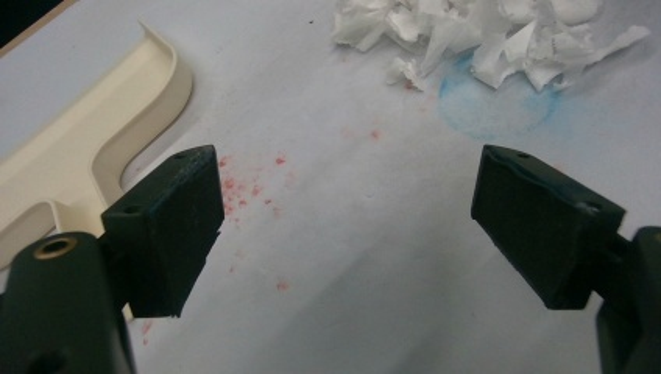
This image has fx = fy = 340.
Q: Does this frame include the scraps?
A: yes
